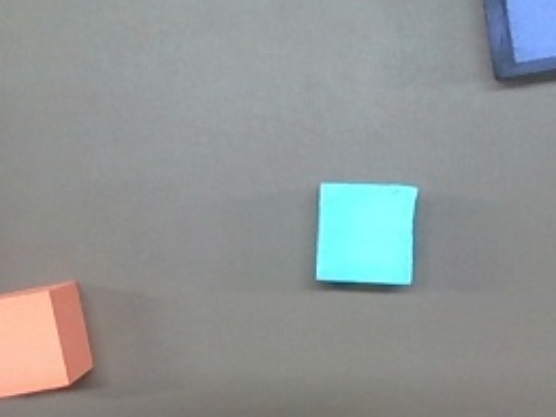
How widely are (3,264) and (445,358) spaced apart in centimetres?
31.3

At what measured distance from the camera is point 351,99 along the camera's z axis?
56.7cm

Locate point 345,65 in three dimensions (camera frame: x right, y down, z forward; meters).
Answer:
(0.045, -0.092, 0.567)

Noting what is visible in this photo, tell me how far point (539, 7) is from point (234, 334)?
284mm

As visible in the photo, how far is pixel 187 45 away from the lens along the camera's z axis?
0.572 m

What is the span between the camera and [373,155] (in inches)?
22.30

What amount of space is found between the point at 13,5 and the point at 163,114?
0.120 metres

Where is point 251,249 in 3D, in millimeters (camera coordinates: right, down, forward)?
(-18, 29, 571)

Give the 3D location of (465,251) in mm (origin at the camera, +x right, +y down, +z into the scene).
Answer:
(128, 30, 563)

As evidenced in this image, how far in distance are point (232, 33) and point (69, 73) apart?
4.39 inches

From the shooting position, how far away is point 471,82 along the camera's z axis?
563 mm

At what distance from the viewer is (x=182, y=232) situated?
57.3 cm

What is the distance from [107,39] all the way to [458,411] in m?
0.347

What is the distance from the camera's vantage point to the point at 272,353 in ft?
1.872

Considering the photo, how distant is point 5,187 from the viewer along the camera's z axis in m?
0.578

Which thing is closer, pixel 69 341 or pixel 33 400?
pixel 69 341

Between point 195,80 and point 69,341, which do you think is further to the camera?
point 195,80

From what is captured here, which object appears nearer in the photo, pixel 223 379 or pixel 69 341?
pixel 69 341

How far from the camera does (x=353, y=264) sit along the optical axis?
1.664ft

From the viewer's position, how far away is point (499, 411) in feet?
1.846

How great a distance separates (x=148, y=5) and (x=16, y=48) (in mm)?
93
